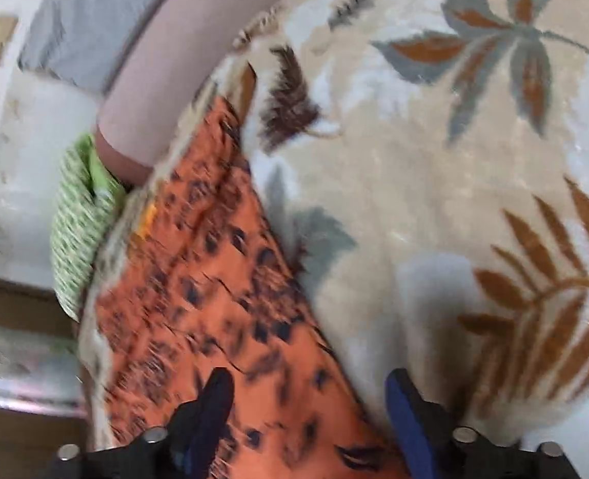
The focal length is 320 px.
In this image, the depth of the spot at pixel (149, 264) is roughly 17.0 in.
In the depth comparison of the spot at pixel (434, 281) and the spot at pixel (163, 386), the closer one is the spot at pixel (434, 281).
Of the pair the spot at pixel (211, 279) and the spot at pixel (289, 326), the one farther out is the spot at pixel (211, 279).
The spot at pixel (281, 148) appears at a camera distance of 9.9 in.
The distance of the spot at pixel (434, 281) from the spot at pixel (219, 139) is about 11.7 in.
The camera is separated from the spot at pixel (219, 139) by 13.9 in.
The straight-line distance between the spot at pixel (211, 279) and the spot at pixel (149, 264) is 8.6 in.
